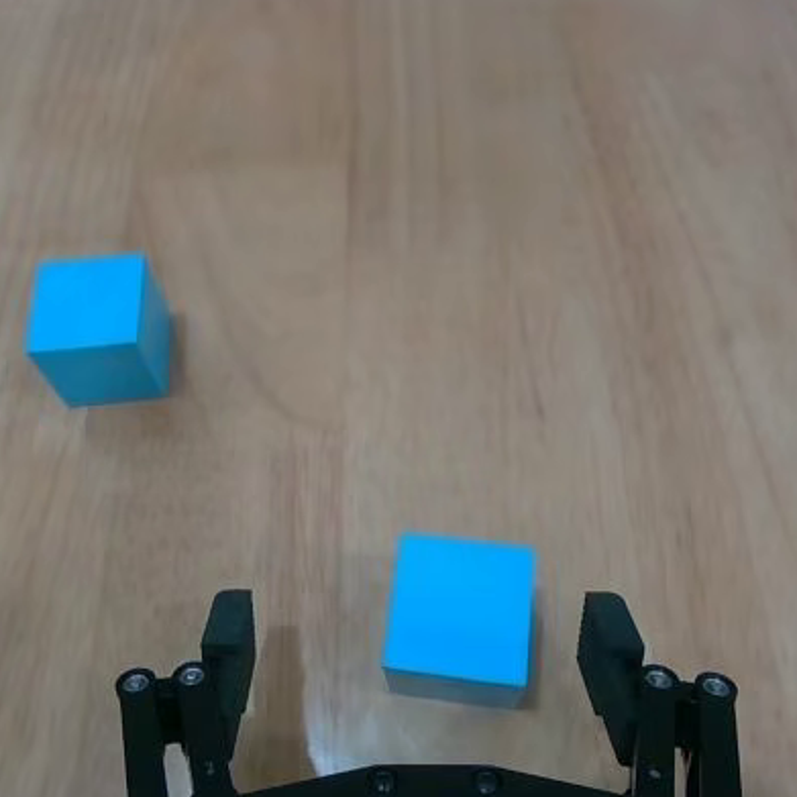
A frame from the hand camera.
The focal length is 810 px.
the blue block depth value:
17.0cm.
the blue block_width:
3.0cm.
